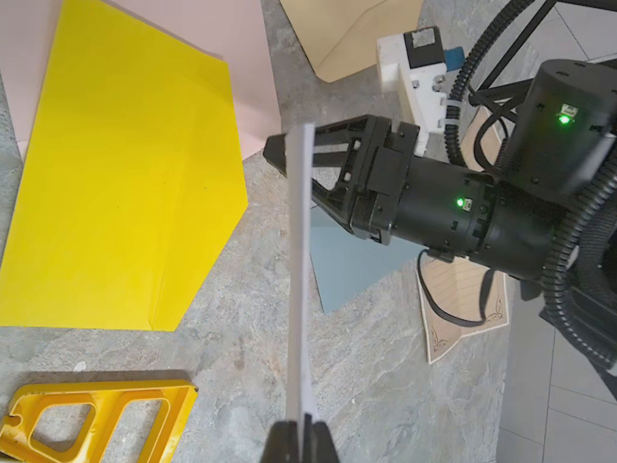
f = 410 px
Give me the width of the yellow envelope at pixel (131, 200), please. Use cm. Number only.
16.8

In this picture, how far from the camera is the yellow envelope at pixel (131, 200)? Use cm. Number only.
31.5

